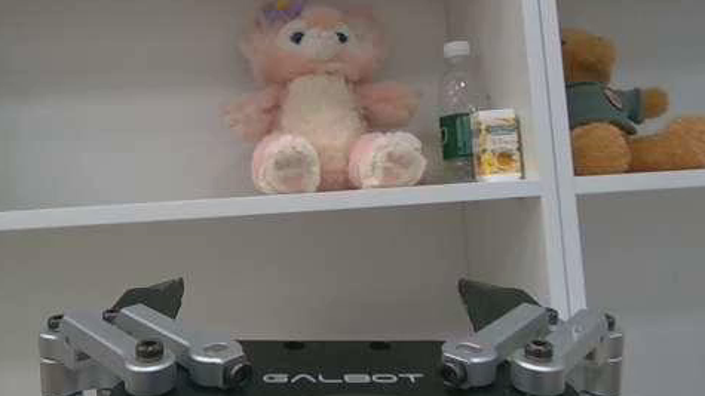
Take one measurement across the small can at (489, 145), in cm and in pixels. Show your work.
Physical span ≈ 4.9 cm
Opposite edges: (473, 146), (519, 144)
Span in pixels = √((519 − 473)² + (146 − 144)²) = 46 px
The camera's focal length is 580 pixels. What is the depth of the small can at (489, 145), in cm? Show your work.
Depth = focal length × physical span / span in pixels = 580 × 4.9 / 46 = 61.8 cm
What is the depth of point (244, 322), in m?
0.805
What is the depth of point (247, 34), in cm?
77.4
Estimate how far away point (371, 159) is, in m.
0.619
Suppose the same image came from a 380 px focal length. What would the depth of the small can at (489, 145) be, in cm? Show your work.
Depth = focal length × physical span / span in pixels = 380 × 4.9 / 46 = 40.5 cm
